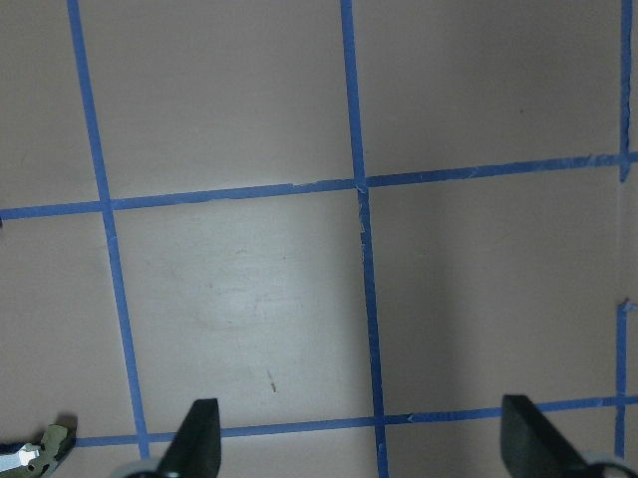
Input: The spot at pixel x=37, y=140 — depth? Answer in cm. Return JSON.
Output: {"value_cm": 42}
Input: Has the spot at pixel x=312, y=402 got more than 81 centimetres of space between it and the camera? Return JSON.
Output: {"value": false}
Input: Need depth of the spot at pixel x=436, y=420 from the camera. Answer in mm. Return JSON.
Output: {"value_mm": 464}
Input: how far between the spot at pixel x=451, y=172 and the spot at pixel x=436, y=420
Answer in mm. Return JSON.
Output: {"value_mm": 247}
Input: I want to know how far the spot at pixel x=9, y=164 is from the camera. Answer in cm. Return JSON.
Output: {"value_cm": 43}
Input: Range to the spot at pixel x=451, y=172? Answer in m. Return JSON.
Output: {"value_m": 0.43}
